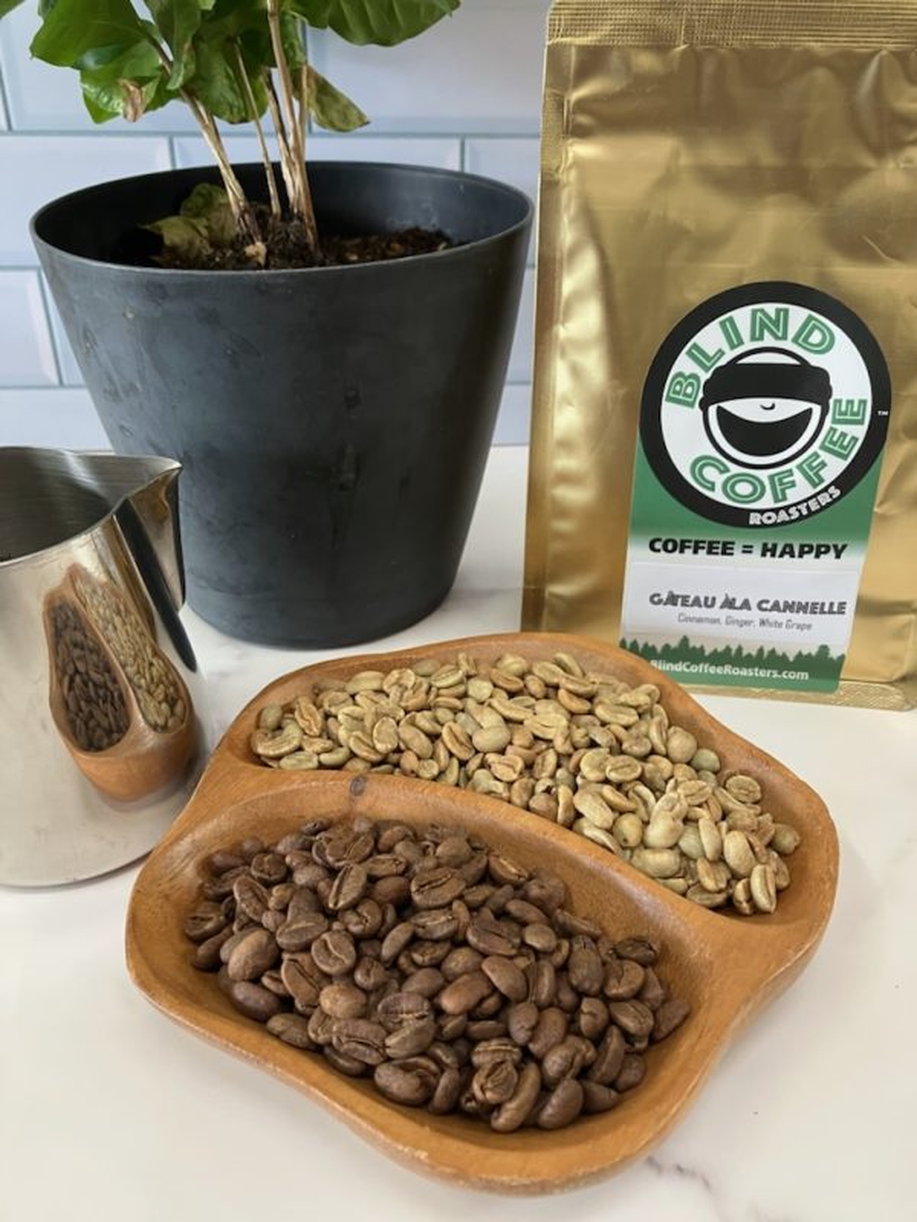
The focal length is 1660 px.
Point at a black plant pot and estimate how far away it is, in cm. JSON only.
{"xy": [303, 391], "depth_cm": 40.5}
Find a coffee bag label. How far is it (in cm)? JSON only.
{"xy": [754, 489], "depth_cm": 42.3}
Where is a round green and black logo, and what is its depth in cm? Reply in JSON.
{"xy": [766, 404], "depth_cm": 41.5}
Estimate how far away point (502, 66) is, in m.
0.519
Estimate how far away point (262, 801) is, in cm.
38.0
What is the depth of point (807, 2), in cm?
37.9
